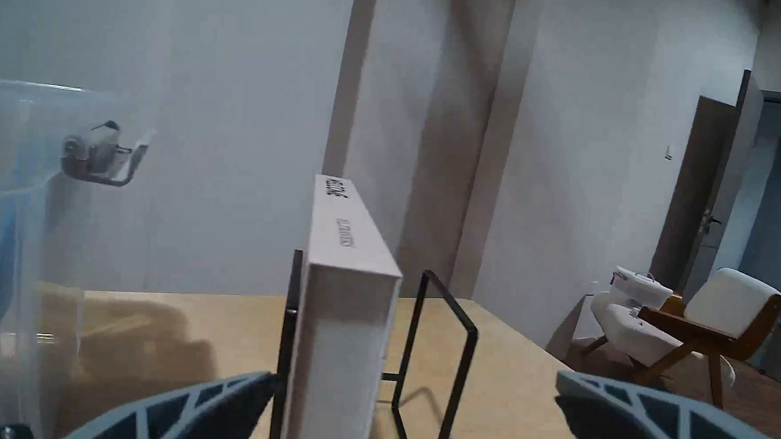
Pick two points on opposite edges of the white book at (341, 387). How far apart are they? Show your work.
Actual span ≈ 3.1 cm
Opposite edges: (290, 381), (378, 392)
Span in pixels = √((378 - 290)² + (392 - 381)²) = 89 px
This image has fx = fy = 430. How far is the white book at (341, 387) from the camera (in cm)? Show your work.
Distance = focal length · actual span / span in pixels = 430 · 3.1 / 89 = 15.0 cm
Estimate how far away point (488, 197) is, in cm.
187.2
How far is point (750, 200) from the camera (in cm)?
442.0
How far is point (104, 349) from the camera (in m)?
0.370
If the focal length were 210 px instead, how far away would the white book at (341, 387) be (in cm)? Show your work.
Distance = focal length · actual span / span in pixels = 210 · 3.1 / 89 = 7.3 cm
